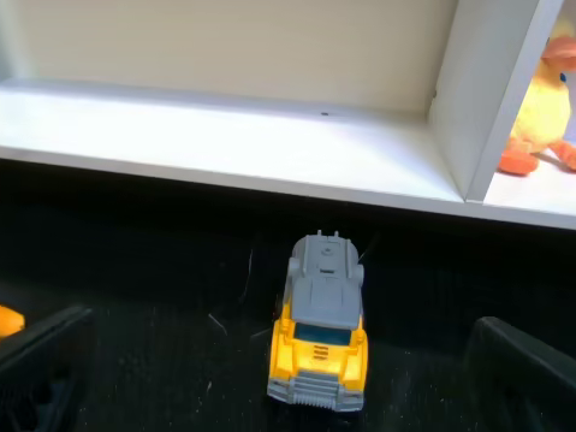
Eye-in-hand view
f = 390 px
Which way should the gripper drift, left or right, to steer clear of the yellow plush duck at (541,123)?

left

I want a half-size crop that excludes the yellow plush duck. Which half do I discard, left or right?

right

